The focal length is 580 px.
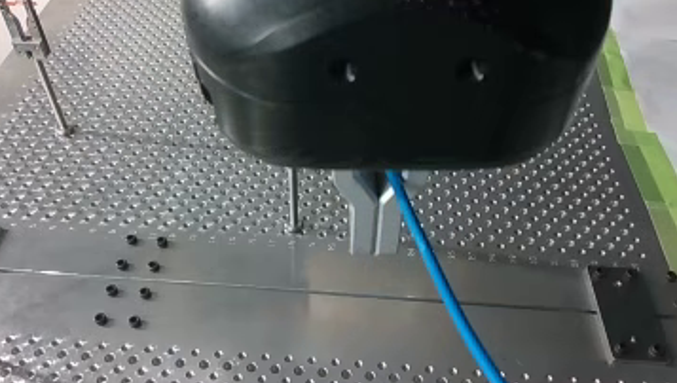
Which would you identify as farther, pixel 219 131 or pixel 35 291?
pixel 219 131

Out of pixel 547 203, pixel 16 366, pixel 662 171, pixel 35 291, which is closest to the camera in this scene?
pixel 16 366

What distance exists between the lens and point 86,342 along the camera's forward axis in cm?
49.4

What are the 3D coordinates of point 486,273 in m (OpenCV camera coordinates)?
(0.143, 0.080, 0.560)

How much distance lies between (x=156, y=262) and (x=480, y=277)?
31.3cm

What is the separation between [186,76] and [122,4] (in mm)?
217

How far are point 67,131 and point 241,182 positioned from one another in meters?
0.223

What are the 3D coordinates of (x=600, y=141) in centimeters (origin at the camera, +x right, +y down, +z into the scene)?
(31.4, -6.0, 70.1)

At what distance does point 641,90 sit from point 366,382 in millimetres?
562

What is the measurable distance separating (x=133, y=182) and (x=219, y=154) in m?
0.099

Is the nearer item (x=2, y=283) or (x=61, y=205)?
(x=2, y=283)

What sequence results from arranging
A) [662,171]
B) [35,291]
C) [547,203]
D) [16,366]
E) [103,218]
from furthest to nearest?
1. [662,171]
2. [547,203]
3. [103,218]
4. [35,291]
5. [16,366]

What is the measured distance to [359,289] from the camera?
0.543 m

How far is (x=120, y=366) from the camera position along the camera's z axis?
0.479 meters

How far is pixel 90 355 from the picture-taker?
485mm

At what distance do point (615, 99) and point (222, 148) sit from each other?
0.505m

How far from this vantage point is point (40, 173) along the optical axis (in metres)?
0.629

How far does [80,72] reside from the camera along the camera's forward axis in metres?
0.755

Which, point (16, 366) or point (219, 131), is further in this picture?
point (219, 131)

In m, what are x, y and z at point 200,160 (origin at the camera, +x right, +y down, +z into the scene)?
(-0.157, -0.036, 0.653)

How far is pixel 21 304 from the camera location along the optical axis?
1.698ft

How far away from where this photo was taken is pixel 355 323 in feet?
1.696

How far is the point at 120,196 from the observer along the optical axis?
2.005ft
